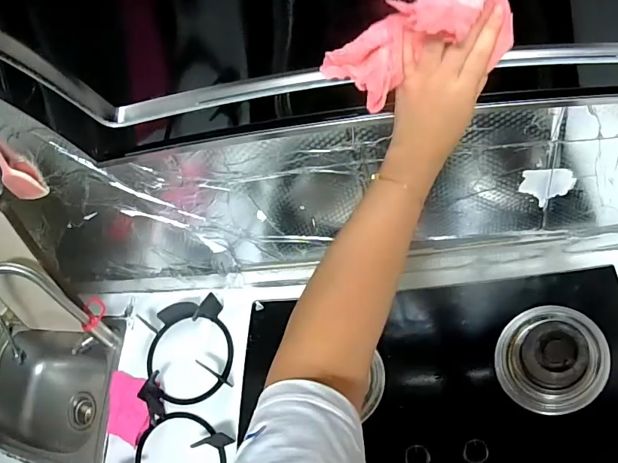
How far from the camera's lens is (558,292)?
967 millimetres

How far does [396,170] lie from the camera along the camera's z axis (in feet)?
1.388

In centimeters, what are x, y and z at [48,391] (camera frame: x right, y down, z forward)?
(-79.0, 46.0, 114.7)

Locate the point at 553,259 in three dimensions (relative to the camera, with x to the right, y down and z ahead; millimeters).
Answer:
(471, 59, 812)

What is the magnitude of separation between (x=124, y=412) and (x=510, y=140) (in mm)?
896

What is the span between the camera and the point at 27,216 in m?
0.903

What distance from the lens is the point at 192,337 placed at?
94.8 centimetres

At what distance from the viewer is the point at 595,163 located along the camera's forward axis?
0.639m

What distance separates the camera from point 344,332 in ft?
1.174

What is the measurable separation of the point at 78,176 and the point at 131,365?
420 millimetres

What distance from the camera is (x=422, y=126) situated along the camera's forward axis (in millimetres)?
407

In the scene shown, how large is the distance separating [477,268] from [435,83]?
0.558 m

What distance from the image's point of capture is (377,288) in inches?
14.87

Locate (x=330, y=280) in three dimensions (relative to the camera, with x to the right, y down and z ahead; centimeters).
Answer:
(1.7, 3.9, 37.7)

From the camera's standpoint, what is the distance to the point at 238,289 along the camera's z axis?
1.009 metres
